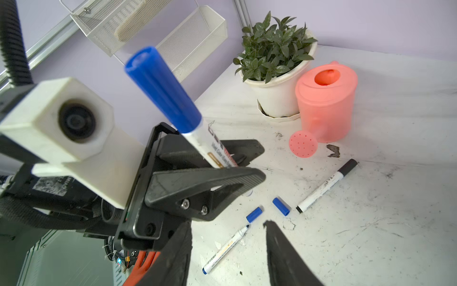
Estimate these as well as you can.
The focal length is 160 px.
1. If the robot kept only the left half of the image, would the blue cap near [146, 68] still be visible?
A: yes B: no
A: yes
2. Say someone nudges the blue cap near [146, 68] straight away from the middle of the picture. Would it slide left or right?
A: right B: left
B: left
